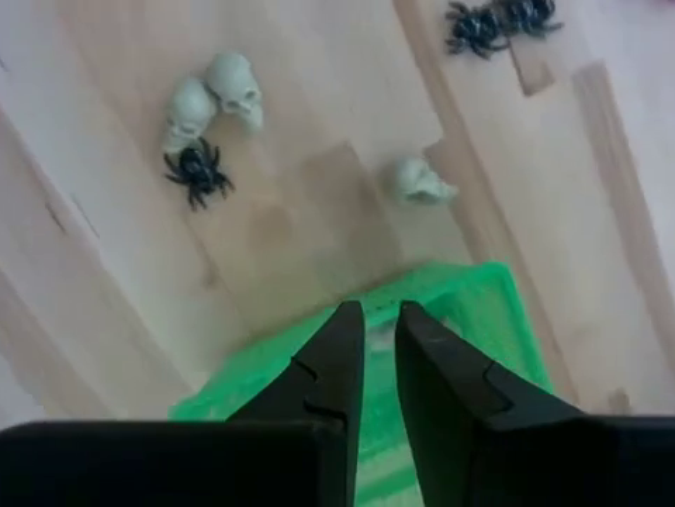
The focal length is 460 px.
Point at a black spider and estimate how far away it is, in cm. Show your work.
Location: (196, 175)
Edge pixels: (186, 149), (207, 195)
Apparent size = sqrt((207 - 186)^2 + (195 - 149)^2) = 51 px
Actual size ≈ 2.3 cm
Depth = focal length * actual size / apparent size = 460 * 2.3 / 51 = 20.7 cm
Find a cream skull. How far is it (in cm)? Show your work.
Location: (229, 78)
Edge pixels: (219, 100), (258, 84)
Apparent size = sqrt((258 - 219)^2 + (100 - 84)^2) = 42 px
Actual size ≈ 1.8 cm
Depth = focal length * actual size / apparent size = 460 * 1.8 / 42 = 19.7 cm
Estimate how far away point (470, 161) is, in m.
0.228
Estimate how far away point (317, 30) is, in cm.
20.6
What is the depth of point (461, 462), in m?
0.066
